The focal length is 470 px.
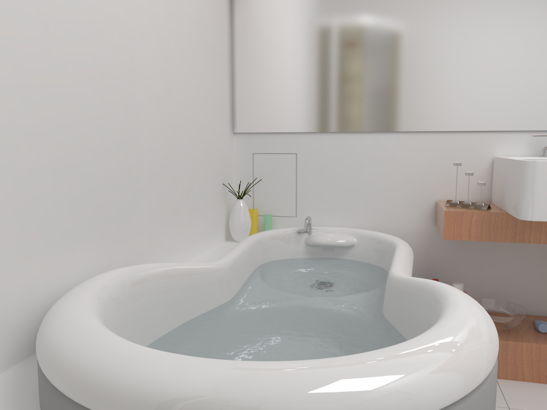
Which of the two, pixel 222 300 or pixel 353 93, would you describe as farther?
pixel 353 93

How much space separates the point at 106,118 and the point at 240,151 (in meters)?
1.17

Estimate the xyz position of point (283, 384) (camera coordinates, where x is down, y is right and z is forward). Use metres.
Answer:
(0.26, 0.01, 0.68)

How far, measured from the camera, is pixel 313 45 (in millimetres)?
2345

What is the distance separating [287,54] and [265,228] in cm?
90

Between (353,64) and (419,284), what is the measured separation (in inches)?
53.6

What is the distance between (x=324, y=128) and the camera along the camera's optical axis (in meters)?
2.38

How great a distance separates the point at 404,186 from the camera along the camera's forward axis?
2.33 m

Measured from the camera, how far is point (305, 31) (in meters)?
2.35

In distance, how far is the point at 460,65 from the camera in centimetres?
220

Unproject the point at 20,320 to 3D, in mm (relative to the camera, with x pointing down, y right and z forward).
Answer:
(265, -579, 1085)

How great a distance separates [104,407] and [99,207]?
2.51ft

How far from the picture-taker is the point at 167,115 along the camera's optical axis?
69.6 inches

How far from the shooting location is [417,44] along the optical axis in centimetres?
223

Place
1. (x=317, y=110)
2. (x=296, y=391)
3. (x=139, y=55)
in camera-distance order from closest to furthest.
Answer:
(x=296, y=391), (x=139, y=55), (x=317, y=110)

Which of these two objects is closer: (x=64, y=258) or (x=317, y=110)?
(x=64, y=258)

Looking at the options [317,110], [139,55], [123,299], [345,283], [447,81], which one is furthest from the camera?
[317,110]

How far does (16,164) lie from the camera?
3.48 ft

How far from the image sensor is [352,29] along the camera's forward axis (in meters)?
2.29

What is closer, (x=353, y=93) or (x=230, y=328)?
(x=230, y=328)

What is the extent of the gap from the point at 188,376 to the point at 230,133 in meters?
1.88

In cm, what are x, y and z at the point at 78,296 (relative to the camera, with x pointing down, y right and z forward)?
(20, -43, 104)

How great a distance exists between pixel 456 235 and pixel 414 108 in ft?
2.20
